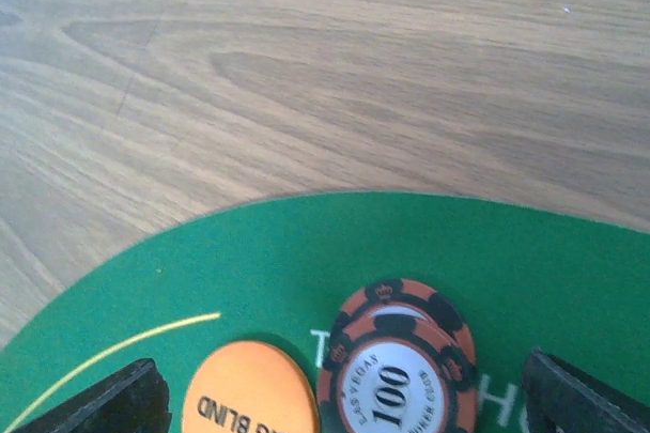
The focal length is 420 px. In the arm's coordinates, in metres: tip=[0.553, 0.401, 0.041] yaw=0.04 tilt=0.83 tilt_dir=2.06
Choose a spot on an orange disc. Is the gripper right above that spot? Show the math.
Orange disc: pixel (250, 432)
Spot straight below the gripper: (362, 378)
Gap right in the picture ≈ -0.040 m
Gap up in the picture ≈ -0.016 m
Picture right, in the arm's axes = (cos(yaw), sin(yaw)) = (cos(0.04), sin(0.04)) = (0.999, 0.040)
Picture up, in the arm's axes = (-sin(yaw), cos(yaw)) = (-0.040, 0.999)
Move = gap right × picture right + gap up × picture up = -0.040 × (0.999, 0.040) + (-0.016) × (-0.040, 0.999) = (-0.039, -0.018) m
Target = tip + move = (0.553, 0.401) + (-0.039, -0.018) = (0.514, 0.383) m
Distance to move = √((-0.039)² + (-0.018)²) = 0.043 m
Lined up (within 0.02 m)? 0.043 ≥ 0.02, so no
